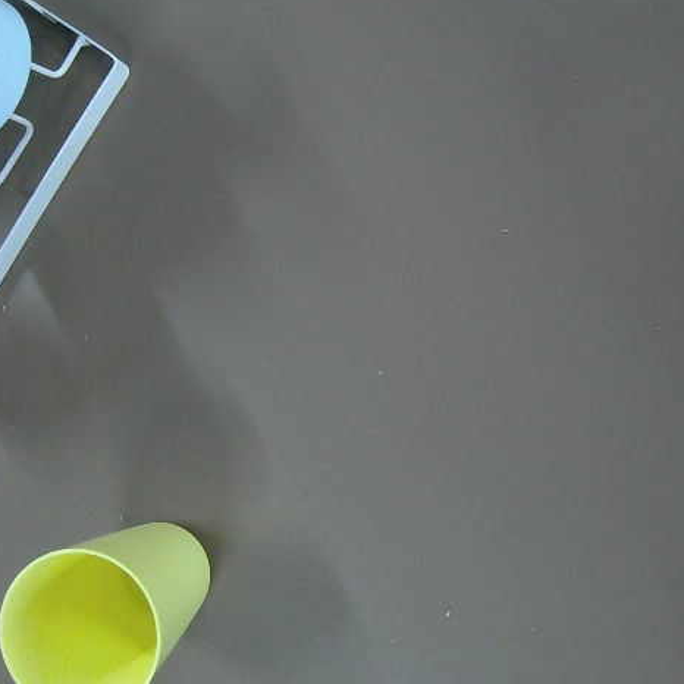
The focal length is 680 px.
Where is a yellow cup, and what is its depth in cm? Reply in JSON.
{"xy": [96, 614], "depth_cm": 34.9}
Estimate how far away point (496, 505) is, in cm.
35.7
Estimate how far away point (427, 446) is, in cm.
36.1
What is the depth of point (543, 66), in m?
0.355
